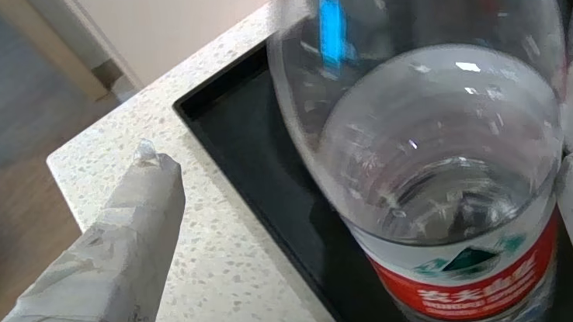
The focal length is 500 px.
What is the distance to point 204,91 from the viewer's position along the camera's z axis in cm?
30.9

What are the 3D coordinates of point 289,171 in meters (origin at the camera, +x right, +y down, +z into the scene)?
(0.002, 0.006, 0.280)

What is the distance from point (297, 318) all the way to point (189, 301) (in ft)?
0.188

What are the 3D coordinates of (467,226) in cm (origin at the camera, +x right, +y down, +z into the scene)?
(4.6, 1.7, 12.3)

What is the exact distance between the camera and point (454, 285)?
0.143 meters

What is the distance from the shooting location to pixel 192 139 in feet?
1.009

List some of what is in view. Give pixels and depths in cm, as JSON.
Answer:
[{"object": "counter", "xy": [203, 298], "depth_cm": 25.3}, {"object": "tray", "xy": [265, 159], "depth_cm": 28.8}]

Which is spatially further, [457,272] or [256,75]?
[256,75]

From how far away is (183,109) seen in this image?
1.009 ft

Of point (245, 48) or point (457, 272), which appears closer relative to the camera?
point (457, 272)

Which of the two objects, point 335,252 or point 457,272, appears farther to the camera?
point 335,252

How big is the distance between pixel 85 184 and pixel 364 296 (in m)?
0.181

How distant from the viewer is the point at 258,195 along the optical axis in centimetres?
27.8

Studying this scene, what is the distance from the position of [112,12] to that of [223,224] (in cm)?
117.3

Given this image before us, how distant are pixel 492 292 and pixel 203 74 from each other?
24.0 cm

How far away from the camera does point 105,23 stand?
4.310 ft

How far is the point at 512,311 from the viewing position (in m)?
0.168

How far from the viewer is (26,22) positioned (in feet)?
4.910
